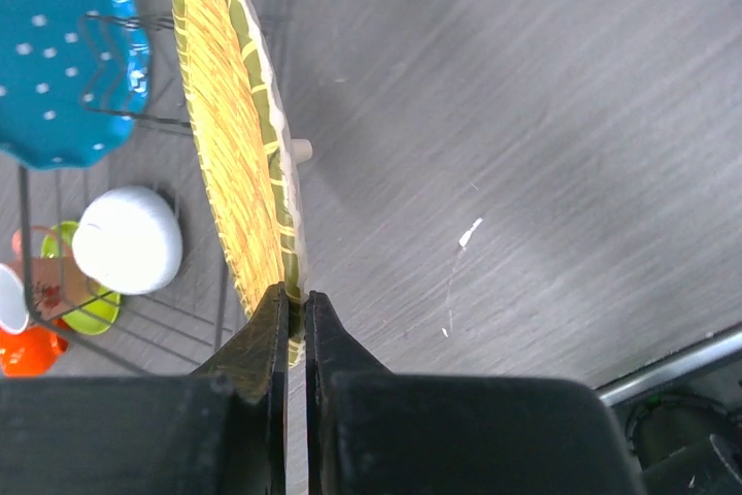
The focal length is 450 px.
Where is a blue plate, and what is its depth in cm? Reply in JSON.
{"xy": [33, 61], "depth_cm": 37.6}
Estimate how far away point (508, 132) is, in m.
0.330
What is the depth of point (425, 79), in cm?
34.9
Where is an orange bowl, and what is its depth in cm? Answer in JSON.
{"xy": [30, 350], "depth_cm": 56.6}
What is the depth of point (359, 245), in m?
0.405
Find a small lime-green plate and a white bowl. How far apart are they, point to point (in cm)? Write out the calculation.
Small lime-green plate: pixel (106, 311), depth ≈ 57.0 cm
White bowl: pixel (127, 244), depth ≈ 43.0 cm
Difference across the image ≈ 11.9 cm
Depth difference = 57.0 - 43.0 = 14.0 cm
Distance = √(difference across the image² + depth difference²) = √(11.9² + 14.0²) = 18.4 cm
